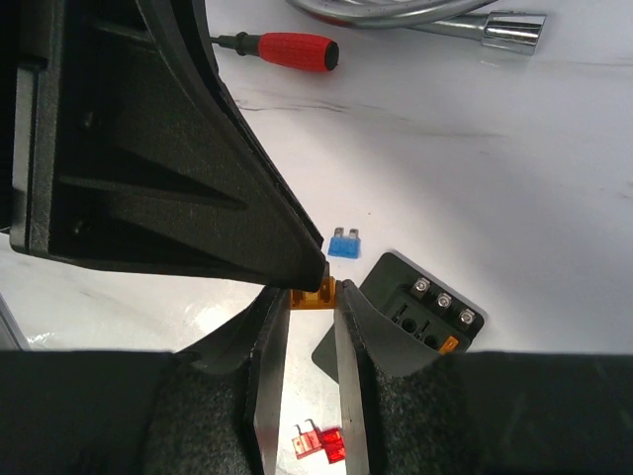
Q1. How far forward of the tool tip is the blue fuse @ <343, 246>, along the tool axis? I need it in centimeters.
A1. 7.6 centimeters.

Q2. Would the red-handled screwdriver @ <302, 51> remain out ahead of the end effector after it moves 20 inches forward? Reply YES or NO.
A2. NO

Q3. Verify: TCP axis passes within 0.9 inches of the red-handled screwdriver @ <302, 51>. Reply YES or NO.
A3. YES

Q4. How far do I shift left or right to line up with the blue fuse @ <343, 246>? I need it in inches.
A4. Close to 0.8 inches right.

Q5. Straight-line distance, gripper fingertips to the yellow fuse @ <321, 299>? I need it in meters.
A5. 0.008 meters away.

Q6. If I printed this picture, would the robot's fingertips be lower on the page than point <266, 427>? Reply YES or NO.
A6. NO.

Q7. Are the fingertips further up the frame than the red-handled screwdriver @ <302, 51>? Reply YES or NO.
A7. NO.

